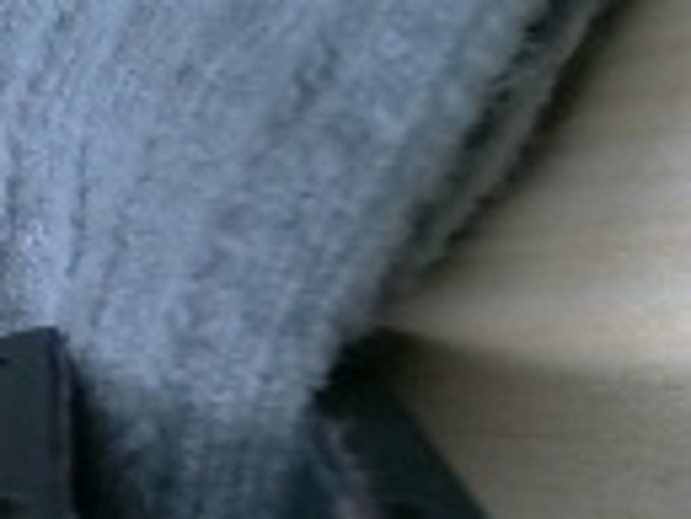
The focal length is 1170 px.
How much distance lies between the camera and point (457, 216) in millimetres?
103

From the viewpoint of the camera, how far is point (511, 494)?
106 mm

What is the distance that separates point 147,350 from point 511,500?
0.117ft

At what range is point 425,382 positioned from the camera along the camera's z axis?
4.24 inches

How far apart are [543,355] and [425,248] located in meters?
0.017

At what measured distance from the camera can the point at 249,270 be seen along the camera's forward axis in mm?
88

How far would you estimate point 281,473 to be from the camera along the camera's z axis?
86 mm

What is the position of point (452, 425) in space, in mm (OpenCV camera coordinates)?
(9, 15, 108)

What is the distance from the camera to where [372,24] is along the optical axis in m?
0.091

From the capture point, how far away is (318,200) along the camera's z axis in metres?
0.088

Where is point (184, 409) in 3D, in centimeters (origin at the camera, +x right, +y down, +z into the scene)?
(-1.2, 1.1, 8.8)

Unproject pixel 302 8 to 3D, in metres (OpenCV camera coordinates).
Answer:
(-0.004, -0.019, 0.094)

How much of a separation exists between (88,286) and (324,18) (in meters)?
0.028

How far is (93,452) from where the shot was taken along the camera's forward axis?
0.090 meters

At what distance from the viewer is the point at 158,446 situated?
0.289 ft
